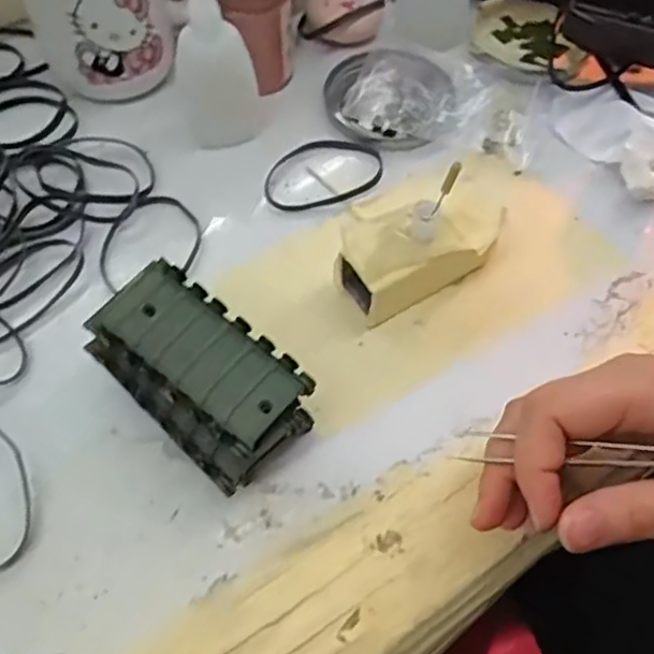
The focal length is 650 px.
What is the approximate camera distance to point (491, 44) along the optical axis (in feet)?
1.483

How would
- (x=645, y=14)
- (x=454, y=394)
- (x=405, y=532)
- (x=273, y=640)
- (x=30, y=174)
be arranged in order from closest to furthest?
(x=273, y=640) → (x=405, y=532) → (x=454, y=394) → (x=30, y=174) → (x=645, y=14)

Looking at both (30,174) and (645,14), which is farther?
(645,14)

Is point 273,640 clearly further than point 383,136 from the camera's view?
No

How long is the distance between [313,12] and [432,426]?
0.950ft

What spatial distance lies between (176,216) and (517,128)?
0.207 meters

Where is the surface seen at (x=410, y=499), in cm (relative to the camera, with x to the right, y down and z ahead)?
(3.7, 7.7, 28.3)

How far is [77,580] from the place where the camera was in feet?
0.876

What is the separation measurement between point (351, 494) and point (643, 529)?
0.120 metres

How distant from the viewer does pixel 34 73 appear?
1.368 feet

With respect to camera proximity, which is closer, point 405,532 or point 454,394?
point 405,532

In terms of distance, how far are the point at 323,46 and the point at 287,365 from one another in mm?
269

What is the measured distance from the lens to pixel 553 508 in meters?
0.223

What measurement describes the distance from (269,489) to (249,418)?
48mm

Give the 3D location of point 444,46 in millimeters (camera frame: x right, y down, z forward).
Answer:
(77, -182, 439)

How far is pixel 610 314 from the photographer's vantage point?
335 millimetres

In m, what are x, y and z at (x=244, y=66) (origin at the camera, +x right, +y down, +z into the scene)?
(-0.045, -0.142, 0.371)

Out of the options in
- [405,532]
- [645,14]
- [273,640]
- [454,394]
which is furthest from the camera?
[645,14]

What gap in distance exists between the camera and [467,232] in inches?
12.61

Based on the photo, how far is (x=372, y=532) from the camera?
27.6cm

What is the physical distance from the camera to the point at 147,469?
0.957ft

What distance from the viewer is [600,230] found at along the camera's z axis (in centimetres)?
36.4

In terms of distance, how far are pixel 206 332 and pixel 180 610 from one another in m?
0.114
